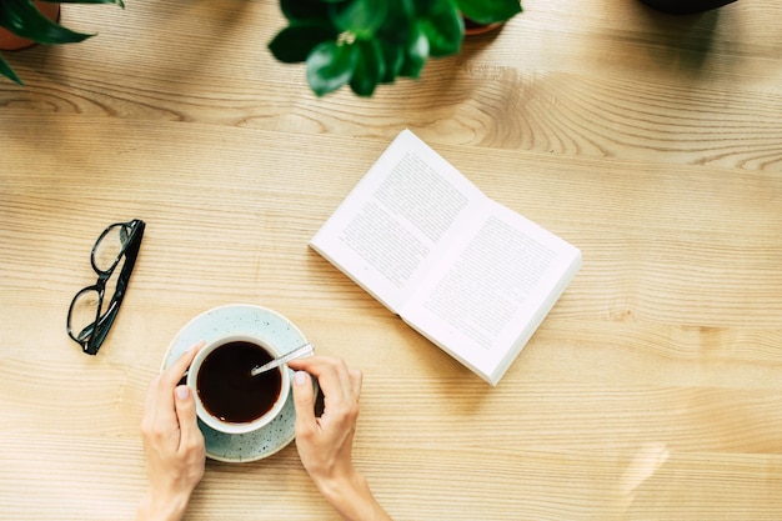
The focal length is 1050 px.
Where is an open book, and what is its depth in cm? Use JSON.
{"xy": [447, 258], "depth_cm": 111.7}
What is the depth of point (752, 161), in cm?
117.7
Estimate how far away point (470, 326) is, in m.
1.100
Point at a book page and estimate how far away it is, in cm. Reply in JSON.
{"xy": [397, 220], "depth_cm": 111.4}
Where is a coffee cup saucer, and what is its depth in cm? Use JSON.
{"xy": [259, 330], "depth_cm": 107.0}
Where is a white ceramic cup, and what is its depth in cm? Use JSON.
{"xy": [229, 424], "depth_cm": 104.8}
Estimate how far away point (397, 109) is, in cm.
114.0
